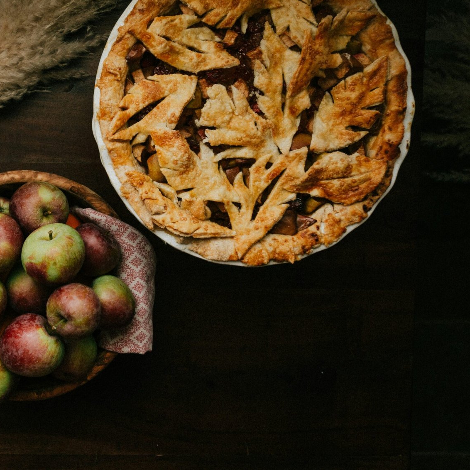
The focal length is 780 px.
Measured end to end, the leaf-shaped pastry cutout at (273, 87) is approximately 11.6 centimeters.
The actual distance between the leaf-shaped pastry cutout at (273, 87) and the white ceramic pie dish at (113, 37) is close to 15.2 centimeters.
